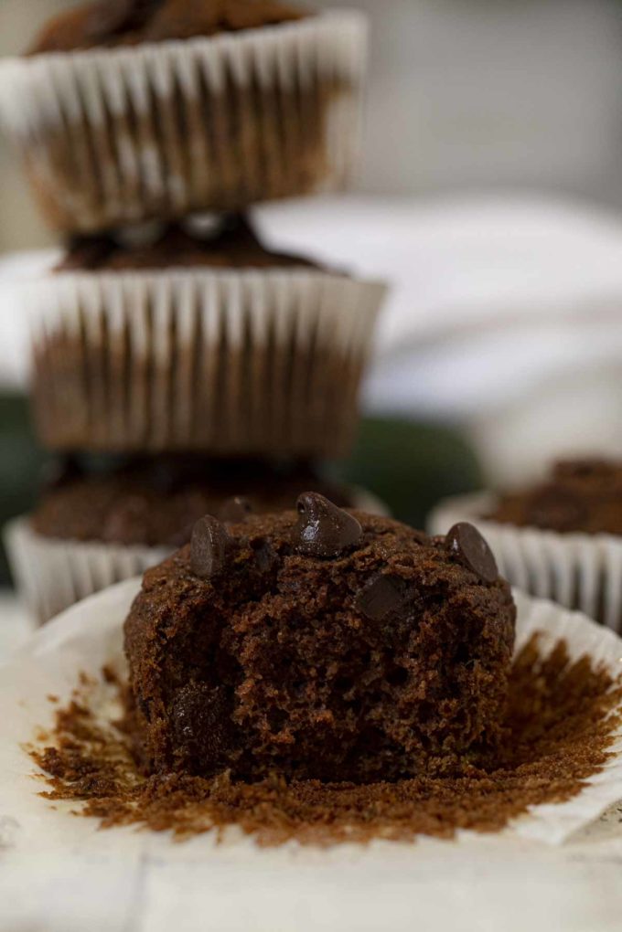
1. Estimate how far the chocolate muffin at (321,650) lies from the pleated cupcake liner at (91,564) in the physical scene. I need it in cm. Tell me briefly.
About 10.2 centimeters apart.
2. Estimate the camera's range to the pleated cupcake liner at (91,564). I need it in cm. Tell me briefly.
Roughly 32.1 centimeters.
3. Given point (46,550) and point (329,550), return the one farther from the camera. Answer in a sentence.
Point (46,550) is further.
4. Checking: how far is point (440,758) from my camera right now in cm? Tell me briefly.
Close to 23.1 centimeters.
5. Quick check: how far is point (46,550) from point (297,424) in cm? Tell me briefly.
Looks like 5.8 centimeters.
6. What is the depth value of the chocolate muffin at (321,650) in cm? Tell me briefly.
23.1 centimeters or so.
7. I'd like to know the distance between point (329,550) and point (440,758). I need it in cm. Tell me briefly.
3.4 centimeters or so.
